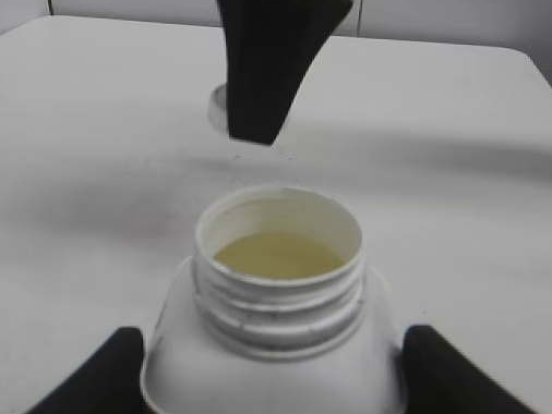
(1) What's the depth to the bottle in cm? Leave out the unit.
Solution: 8.2
